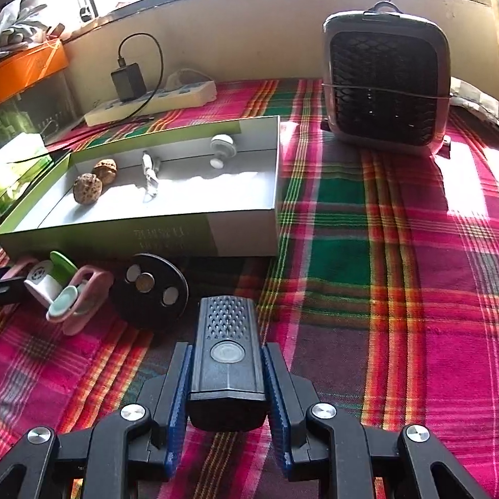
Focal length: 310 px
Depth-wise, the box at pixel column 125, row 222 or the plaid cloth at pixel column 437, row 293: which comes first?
The nearer one is the plaid cloth.
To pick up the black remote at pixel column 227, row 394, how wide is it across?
It measures about 2.3 centimetres.
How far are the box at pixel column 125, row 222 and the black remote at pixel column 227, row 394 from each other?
Around 13.4 centimetres, point to point.
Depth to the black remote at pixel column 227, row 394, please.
Around 9.2 centimetres.
